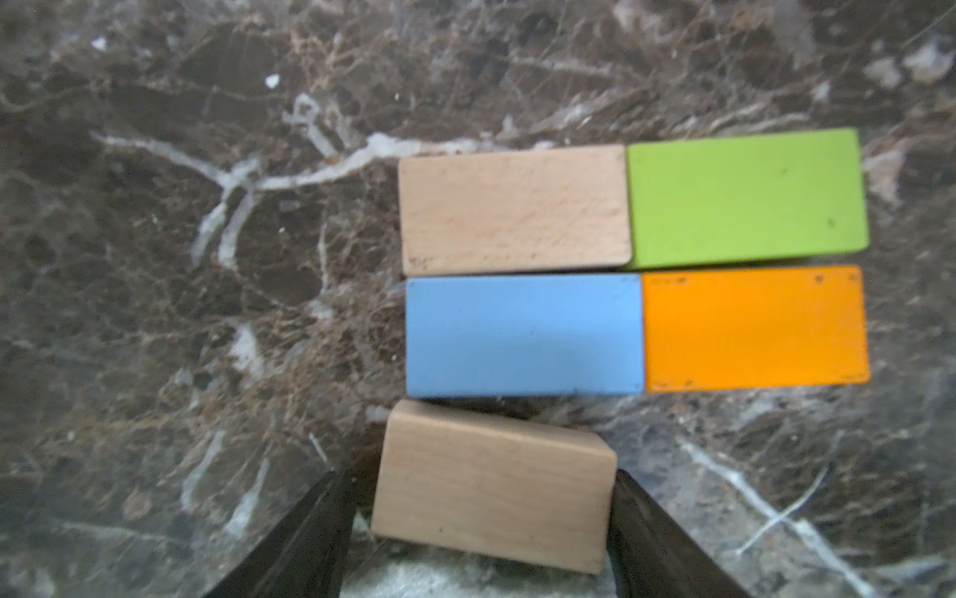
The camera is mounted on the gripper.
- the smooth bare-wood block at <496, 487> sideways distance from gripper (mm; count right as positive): 5
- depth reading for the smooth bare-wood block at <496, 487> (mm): 83
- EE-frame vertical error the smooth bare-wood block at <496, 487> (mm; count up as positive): 12
